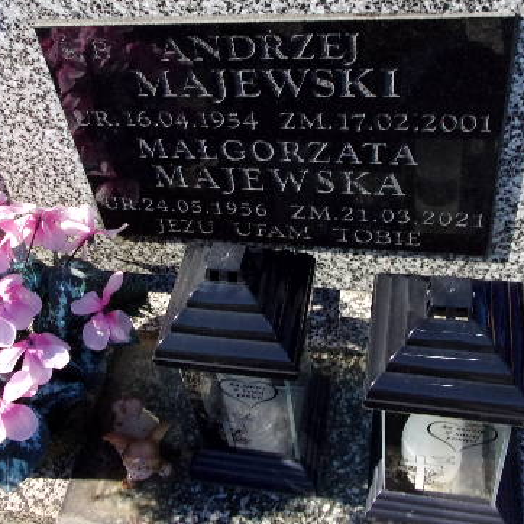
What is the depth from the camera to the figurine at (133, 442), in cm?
87.8
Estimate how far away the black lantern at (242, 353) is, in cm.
81.2
